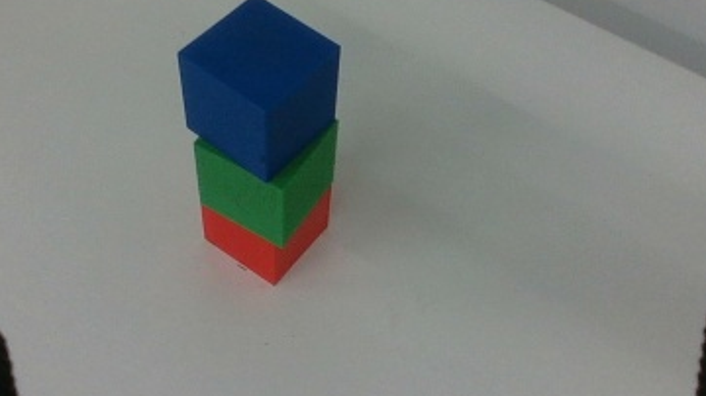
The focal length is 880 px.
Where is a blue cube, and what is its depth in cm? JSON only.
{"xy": [259, 67], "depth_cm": 38.1}
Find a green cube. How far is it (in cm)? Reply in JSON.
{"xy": [269, 206], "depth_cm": 42.6}
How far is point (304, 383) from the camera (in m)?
0.45
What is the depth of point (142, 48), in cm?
57.3
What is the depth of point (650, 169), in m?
0.54
